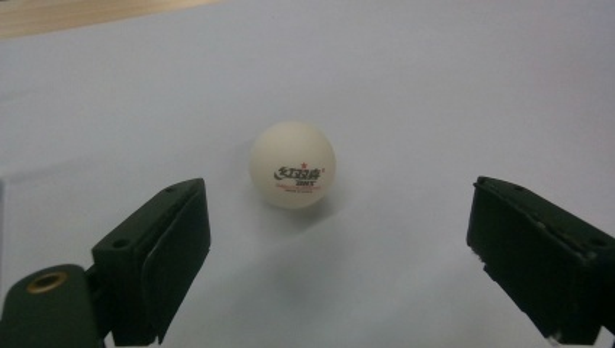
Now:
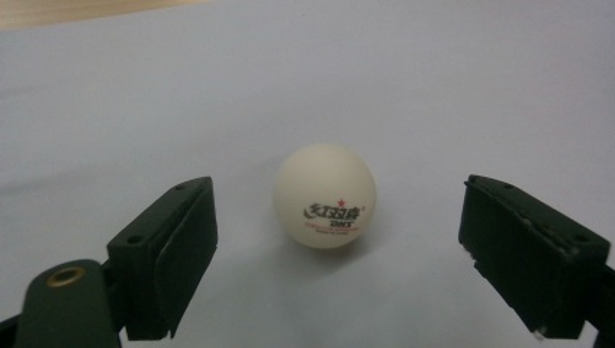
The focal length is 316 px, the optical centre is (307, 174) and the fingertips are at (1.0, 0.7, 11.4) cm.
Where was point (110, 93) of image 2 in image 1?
[105, 94]
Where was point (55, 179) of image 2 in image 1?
[57, 172]
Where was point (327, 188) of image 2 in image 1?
[292, 154]
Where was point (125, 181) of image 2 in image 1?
[122, 175]
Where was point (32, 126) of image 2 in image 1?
[34, 125]
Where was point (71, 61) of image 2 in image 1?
[68, 65]
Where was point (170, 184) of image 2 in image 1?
[162, 185]
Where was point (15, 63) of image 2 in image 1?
[16, 68]
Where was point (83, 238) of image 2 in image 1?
[81, 233]
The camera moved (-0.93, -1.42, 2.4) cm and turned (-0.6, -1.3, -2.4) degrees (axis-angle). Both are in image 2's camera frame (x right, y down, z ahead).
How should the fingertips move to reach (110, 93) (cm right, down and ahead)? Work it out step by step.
Same point in image 1: (105, 94)
Lens distortion: small, but the parallax is too slight for a reliable depth
Depth by eye ≈ 17.0 cm
Right of the camera = (x − centre x) × depth ÷ focal length = (110 − 307) × 17.0 ÷ 316 = -10.6 cm
Down from the camera = (y − centre y) × depth ÷ focal length = (93 − 174) × 17.0 ÷ 316 = -4.4 cm
From the fingertips = (right, down, depth) − fingertips = (-10.6, -4.4, 17.0) − (1.0, 0.7, 11.4) = (-11.6, -5.1, 5.6) cm
Between the fingers? no
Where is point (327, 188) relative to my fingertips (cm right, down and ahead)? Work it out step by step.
Same point in image 1: (292, 154)
Lens distortion: small
With the camera's turn undone = (292, 154) rotated by (0.6, 1.3, 2.4) degrees = (300, 150)
Shift in y = 150 − 188 = -38 px
Pixels from centre = 150 − 174 = -24 px
Depth = (focal length × move down − pixels from centre × move ahead) ÷ shift = (316 × (-1.42) − (-24) × 2.4) ÷ (-38) = (-448.72 − (-57.6)) ÷ (-38) = -391.12 ÷ (-38) = 10.3 cm
Right of the camera = (x − centre x) × depth ÷ focal length = (327 − 307) × 10.3 ÷ 316 = 0.7 cm
Down from the camera = (y − centre y) × depth ÷ focal length = (188 − 174) × 10.3 ÷ 316 = 0.5 cm
From the fingertips = (right, down, depth) − fingertips = (0.7, 0.5, 10.3) − (1.0, 0.7, 11.4) = (-0.3, -0.2, -1.1) cm
Between the fingers? yes
